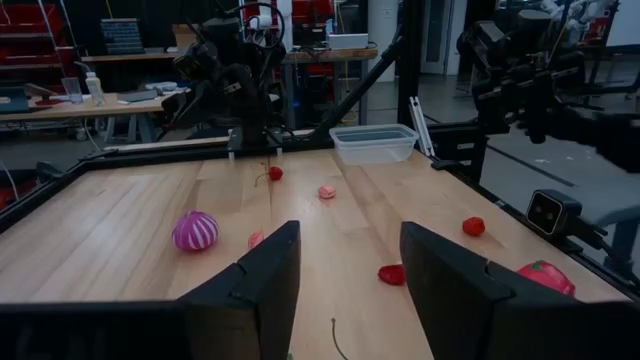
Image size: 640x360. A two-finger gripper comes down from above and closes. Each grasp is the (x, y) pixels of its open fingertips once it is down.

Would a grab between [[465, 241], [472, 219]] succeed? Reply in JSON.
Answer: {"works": true}

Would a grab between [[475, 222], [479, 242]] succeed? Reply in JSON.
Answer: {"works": true}

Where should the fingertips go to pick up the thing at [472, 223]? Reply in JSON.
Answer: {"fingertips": [[453, 223], [488, 239]]}

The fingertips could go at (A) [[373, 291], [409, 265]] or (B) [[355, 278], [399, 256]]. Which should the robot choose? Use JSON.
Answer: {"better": "A", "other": "misses"}

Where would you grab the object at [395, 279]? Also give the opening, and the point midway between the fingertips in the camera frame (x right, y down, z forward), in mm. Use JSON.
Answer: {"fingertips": [[368, 276], [409, 281]], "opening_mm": 44, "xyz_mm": [72, 104, 351]}

